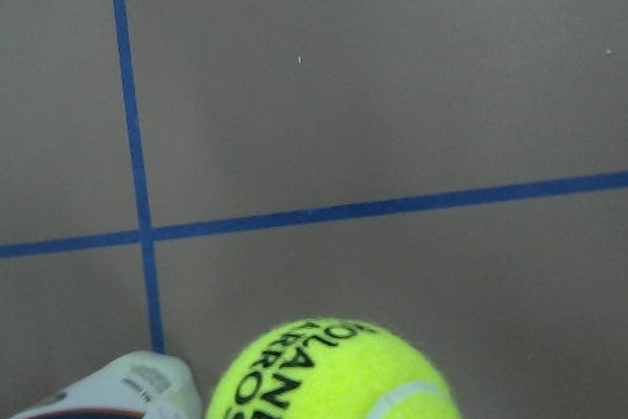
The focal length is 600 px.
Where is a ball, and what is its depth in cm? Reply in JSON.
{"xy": [317, 381], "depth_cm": 15.4}
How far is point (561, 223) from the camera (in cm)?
36.9
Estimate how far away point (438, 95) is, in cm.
39.4
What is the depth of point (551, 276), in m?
0.37
